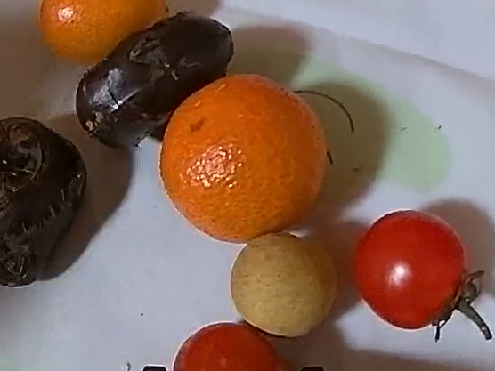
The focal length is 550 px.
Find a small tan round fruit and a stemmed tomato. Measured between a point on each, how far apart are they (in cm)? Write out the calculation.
Small tan round fruit: pixel (284, 284), depth ≈ 11.7 cm
Stemmed tomato: pixel (410, 270), depth ≈ 11.1 cm
Gap in the image plane ≈ 2.7 cm
Depth gap = 11.7 - 11.1 = 0.6 cm
Distance = √(gap in the image plane² + depth gap²) = √(2.7² + 0.6²) = 2.8 cm
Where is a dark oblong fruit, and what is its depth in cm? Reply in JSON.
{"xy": [155, 79], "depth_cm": 12.8}
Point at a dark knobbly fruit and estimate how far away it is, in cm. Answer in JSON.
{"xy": [8, 199], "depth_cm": 13.7}
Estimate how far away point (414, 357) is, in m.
0.123
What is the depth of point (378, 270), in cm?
11.5
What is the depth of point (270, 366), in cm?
11.3
